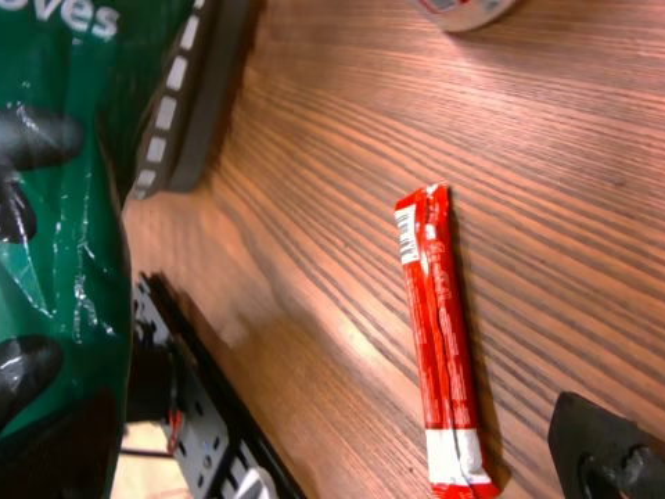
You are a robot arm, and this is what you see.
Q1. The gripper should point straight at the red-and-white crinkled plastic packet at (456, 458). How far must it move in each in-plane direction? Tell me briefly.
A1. Approximately 5.4 centimetres right and 9.4 centimetres down.

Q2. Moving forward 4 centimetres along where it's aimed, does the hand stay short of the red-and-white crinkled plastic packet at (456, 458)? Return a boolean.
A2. true

